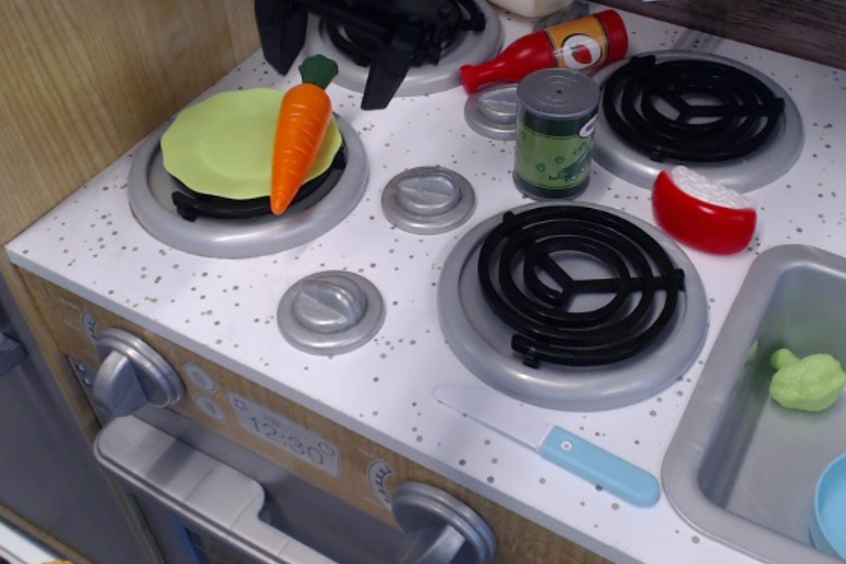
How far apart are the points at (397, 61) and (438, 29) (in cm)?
2.4
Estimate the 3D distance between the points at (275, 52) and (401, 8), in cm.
7.6
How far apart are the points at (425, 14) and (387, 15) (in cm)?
2.7
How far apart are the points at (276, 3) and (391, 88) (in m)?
0.07
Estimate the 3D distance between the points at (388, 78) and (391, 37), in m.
0.02
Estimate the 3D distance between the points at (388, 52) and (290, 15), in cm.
5.8
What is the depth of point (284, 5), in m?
0.42
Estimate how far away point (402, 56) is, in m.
0.42
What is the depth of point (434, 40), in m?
0.42
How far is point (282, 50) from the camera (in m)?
0.45
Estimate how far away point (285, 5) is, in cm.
42.1
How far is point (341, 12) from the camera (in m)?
0.42
